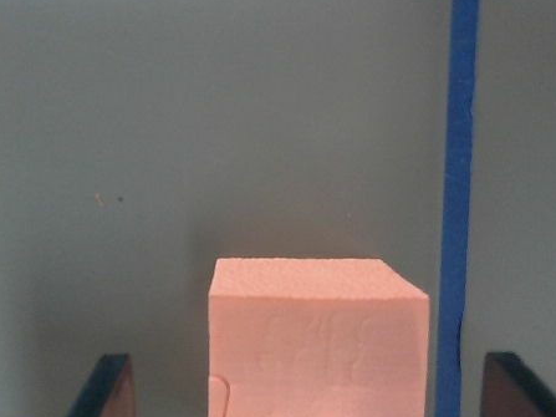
cube (x, y):
(315, 382)
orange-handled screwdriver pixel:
Not in frame
range to the spot at (463, 127) (m):
0.200
